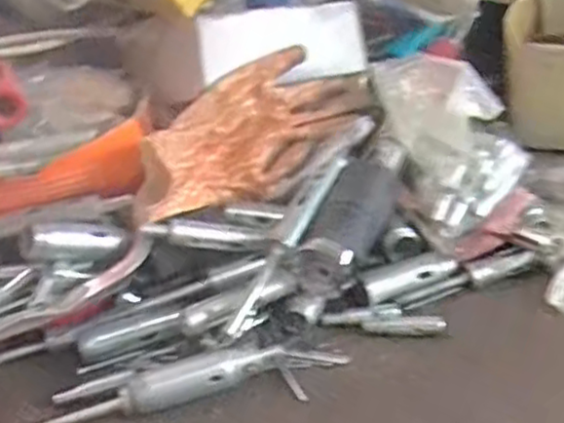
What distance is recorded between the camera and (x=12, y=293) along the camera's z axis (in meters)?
0.476

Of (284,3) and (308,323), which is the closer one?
(308,323)

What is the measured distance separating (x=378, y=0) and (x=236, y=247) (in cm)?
29.2

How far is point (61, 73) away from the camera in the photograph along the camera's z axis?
62.6 cm

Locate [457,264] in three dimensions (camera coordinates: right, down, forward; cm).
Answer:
(12.4, 3.8, 50.9)

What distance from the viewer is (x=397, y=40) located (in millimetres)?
677

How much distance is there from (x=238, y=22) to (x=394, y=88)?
13.4 centimetres

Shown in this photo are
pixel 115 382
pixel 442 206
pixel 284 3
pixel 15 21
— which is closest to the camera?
pixel 115 382

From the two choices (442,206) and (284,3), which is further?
(284,3)

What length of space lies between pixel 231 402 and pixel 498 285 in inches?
8.07

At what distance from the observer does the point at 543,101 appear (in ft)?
2.072

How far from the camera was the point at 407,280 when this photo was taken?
0.502 metres

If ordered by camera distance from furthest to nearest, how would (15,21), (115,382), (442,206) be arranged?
(15,21)
(442,206)
(115,382)

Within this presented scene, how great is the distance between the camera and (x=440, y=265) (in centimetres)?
50.8

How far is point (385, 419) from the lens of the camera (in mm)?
420

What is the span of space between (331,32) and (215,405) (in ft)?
1.127

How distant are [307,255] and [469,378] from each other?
0.128 meters

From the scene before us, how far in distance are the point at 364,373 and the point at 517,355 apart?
9.9 cm

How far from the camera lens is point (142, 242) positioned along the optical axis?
0.481 m

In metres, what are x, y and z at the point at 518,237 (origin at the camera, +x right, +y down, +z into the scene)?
(0.167, 0.018, 0.507)

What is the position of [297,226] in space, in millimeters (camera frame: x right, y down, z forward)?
(11, 10, 494)

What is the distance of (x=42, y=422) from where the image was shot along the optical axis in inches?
16.77

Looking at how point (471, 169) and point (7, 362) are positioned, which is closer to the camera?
point (7, 362)
